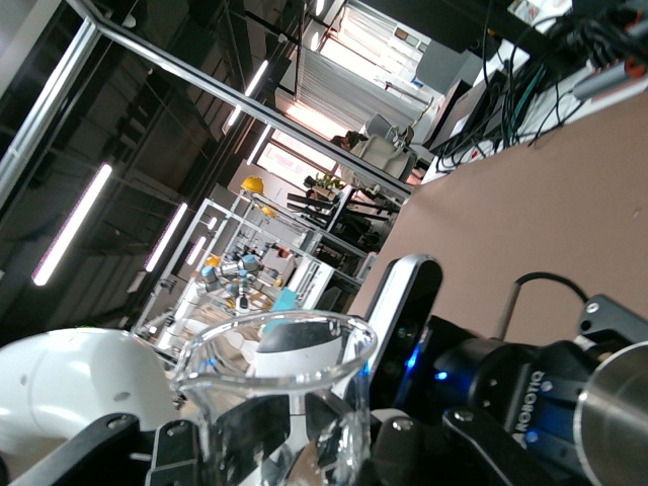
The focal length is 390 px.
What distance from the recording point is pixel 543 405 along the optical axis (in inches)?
6.36

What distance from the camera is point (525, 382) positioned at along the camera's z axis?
17.6cm

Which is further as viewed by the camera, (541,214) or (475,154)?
(475,154)

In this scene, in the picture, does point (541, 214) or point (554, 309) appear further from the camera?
point (541, 214)

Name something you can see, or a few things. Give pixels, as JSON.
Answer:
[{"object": "clear cup", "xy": [273, 395]}]

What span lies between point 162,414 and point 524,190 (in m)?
0.594

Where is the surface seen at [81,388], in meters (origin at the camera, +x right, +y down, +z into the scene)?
(-0.222, 0.130, 0.352)

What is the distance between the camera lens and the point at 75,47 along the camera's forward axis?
1.200 metres

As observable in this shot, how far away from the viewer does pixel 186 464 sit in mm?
89

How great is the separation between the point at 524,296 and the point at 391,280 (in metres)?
0.329

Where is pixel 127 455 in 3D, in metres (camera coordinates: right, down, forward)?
(-0.051, 0.054, 0.099)

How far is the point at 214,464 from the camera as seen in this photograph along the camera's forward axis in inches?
3.58

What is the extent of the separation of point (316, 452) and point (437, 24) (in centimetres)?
100.4

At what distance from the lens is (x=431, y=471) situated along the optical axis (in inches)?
3.73

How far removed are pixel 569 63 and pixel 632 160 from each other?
1.136ft

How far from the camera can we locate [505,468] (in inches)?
3.30

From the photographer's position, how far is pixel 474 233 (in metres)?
0.712

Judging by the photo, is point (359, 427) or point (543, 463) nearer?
point (359, 427)
